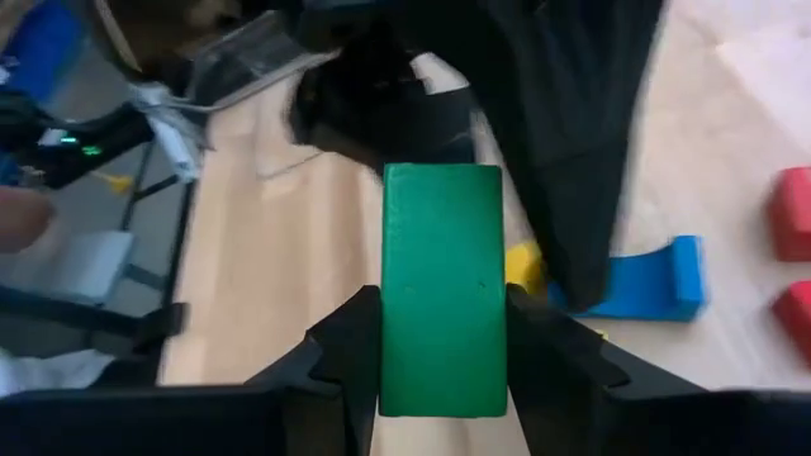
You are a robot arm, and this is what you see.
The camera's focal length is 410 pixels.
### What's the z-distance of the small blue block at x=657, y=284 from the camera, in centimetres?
17.9 centimetres

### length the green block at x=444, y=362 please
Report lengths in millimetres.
57 millimetres

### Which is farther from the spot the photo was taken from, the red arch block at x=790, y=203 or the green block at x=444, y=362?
the red arch block

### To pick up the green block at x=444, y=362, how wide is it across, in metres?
0.028 metres

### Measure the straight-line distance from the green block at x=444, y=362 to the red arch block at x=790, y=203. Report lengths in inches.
6.5 inches

